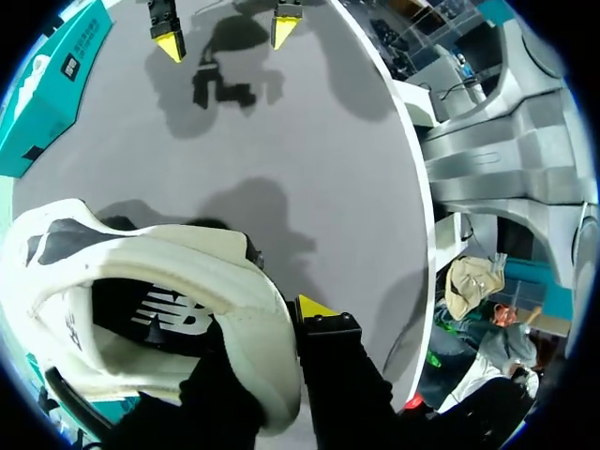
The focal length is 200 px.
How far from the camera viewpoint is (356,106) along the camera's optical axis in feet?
0.923

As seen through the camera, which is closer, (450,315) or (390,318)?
(390,318)

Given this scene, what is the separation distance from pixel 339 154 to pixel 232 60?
232 mm

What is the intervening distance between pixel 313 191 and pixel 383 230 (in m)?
0.136

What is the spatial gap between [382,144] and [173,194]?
1.082 feet

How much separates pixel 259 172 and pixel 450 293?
155.5 cm

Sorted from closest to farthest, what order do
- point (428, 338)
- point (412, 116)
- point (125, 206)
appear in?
point (125, 206) < point (428, 338) < point (412, 116)

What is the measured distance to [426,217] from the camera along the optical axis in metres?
0.336

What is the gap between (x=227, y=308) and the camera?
0.211ft

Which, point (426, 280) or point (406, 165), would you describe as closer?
point (406, 165)

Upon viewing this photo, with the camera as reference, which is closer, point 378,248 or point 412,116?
point 378,248

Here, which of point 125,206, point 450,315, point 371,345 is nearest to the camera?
point 125,206

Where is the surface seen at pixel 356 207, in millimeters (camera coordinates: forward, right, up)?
(284, 94, 25)

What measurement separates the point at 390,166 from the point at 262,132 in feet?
0.710

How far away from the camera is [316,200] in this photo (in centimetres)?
26.6

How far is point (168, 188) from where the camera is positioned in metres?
0.214

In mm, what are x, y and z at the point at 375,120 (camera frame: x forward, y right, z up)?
(292, 144, 182)

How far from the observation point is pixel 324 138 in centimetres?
26.7

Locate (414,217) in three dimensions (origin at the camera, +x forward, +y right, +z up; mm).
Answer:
(322, 227, 12)

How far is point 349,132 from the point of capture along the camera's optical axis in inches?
10.93

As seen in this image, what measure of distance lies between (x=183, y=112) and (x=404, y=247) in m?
0.415

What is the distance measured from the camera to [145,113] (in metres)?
0.194

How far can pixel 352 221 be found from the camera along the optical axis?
0.282 meters
